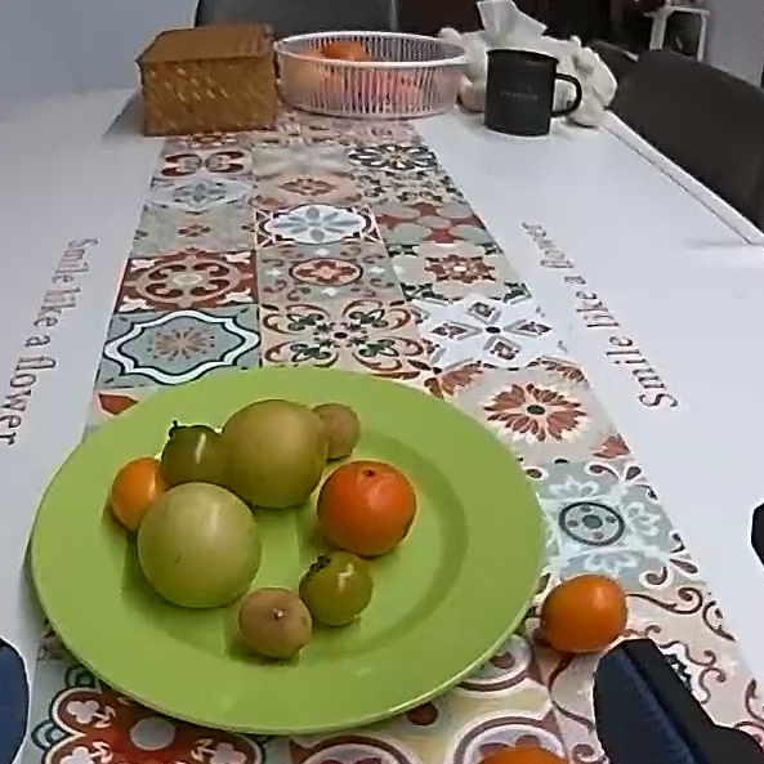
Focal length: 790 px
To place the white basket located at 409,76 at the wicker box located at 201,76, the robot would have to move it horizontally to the left in the image.
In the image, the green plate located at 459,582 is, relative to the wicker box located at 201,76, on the right.
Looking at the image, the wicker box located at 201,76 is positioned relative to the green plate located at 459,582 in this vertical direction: up.
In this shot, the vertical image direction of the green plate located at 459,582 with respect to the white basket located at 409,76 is down.
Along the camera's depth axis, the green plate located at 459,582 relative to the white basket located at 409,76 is closer.
